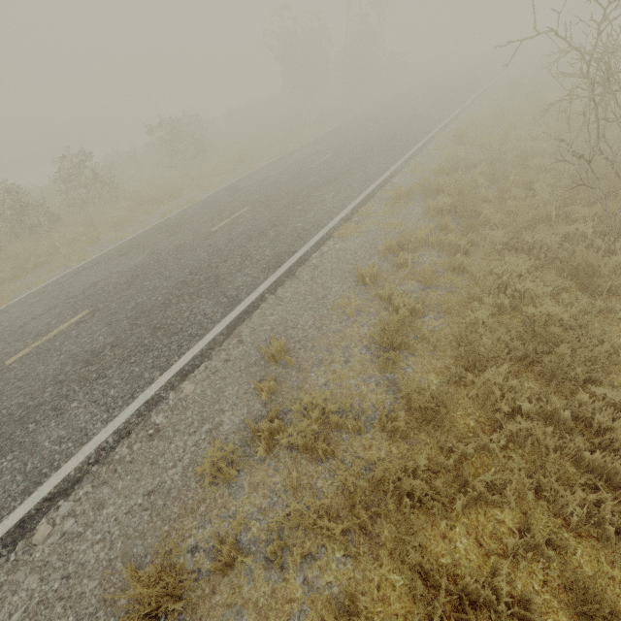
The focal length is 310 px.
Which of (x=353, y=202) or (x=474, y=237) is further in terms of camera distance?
(x=353, y=202)

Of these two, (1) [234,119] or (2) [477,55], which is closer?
(1) [234,119]

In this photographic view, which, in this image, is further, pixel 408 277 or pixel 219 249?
pixel 219 249

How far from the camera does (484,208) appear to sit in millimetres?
7598

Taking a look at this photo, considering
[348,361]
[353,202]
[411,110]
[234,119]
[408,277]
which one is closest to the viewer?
[348,361]

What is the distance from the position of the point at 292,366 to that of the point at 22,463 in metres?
4.07

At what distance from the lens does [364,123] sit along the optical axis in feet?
59.6

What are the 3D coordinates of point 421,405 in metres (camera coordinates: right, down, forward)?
(1.38, 1.17, 3.85)

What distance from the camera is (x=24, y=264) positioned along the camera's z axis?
35.7 ft

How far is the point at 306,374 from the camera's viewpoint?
493 cm

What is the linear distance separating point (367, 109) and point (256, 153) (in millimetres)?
10431

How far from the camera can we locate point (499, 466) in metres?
3.57

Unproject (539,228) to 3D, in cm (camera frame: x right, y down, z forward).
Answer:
(461, -165, 623)

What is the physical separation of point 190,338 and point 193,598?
153 inches

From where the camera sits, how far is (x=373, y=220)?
8.45 metres

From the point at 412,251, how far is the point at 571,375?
396 centimetres

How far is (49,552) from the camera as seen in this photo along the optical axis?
3.63 m

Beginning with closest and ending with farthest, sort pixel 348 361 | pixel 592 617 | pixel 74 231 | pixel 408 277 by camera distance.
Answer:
pixel 592 617, pixel 348 361, pixel 408 277, pixel 74 231

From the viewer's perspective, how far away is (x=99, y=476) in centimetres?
425

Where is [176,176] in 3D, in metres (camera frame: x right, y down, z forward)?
(-7.91, -7.91, 18.28)

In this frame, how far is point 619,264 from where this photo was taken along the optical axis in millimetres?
5387

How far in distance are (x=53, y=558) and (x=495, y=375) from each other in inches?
222
